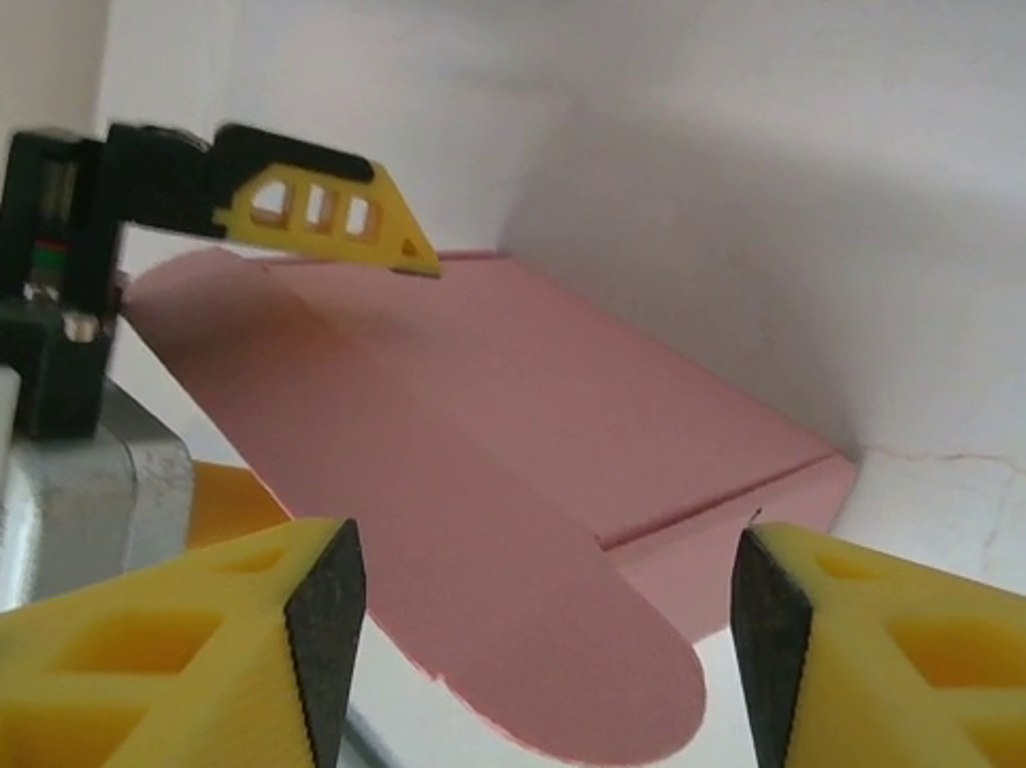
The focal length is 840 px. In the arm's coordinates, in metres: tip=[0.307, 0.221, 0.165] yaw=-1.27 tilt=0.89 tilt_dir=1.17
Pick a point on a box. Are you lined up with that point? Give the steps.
Box: at (563, 411)
Where the gripper would land if lowered vertically: (974, 429)
Error right in the image ~ -0.077 m
Error up in the image ~ 0.003 m
Image right, in the arm's axes = (cos(yaw), sin(yaw)) = (cos(-1.27), sin(-1.27)) = (0.296, -0.955)
Image up, in the arm's axes = (-sin(yaw), cos(yaw)) = (0.955, 0.296)
Move = error right * image right + error up * image up = -0.077 * (0.296, -0.955) + 0.003 * (0.955, 0.296) = (-0.020, 0.074) m
Goal = tip + move = (0.307, 0.221) + (-0.020, 0.074) = (0.287, 0.295) m
Length of the move = sqrt((-0.020)**2 + 0.074**2) = 0.077 m
Lined up (within 0.02 m)? 0.077 >= 0.02, so no
